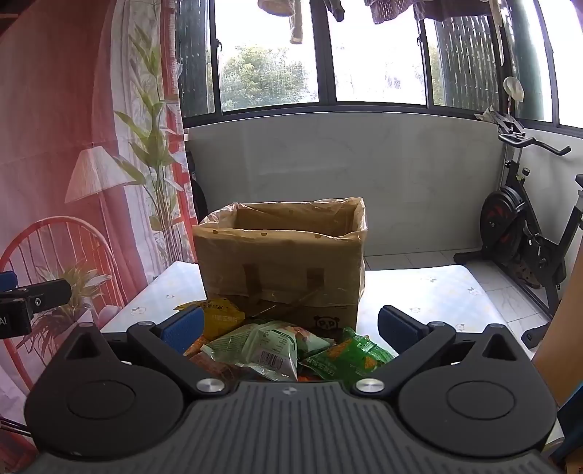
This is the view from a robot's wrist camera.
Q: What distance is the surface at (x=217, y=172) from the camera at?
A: 1.722 metres
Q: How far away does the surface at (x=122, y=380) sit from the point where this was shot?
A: 0.050 metres
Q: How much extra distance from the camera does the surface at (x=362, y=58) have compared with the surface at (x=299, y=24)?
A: 0.407 metres
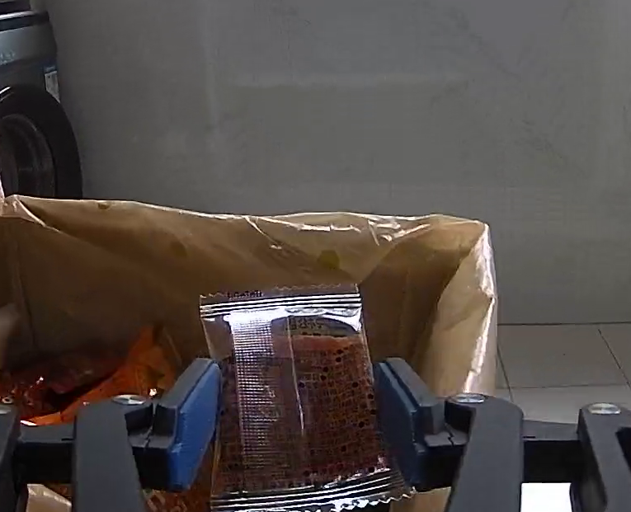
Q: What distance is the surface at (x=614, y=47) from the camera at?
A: 1.282 metres
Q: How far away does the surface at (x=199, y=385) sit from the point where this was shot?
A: 0.113 metres
